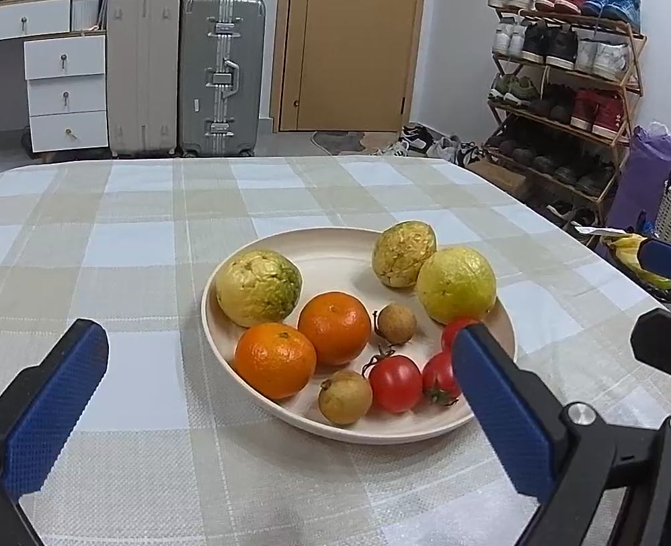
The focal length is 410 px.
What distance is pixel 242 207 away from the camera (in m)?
0.398

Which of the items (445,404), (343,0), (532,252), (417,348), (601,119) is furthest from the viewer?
(343,0)

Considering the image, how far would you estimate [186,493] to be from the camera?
15.6 centimetres

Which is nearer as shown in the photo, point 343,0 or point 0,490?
point 0,490

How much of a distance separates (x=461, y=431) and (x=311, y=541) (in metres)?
0.101

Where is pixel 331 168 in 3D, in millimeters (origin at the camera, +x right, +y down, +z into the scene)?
(-5, -135, 527)

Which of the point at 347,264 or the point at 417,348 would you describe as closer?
the point at 417,348

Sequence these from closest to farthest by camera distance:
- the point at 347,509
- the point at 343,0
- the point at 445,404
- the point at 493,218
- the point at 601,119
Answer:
the point at 347,509, the point at 445,404, the point at 493,218, the point at 601,119, the point at 343,0

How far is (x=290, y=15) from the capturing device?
184.8 cm

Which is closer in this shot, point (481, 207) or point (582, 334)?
point (582, 334)

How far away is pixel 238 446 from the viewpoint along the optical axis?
0.605ft

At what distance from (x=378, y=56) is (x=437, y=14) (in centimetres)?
46.9

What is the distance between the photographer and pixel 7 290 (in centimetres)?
22.6

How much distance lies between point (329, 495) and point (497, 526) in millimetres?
84

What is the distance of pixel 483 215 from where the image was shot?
1.540 ft

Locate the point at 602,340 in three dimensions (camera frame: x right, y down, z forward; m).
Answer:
(0.222, 0.065, 0.288)

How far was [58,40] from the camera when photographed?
3.589 ft

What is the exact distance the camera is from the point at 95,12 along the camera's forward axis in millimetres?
1150

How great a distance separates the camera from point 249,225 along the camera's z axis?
36.8 centimetres

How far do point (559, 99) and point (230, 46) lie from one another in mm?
1332

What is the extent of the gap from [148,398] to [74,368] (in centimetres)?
12.4

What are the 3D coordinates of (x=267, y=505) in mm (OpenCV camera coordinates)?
(-25, 104, 160)

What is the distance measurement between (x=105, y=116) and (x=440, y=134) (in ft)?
5.950
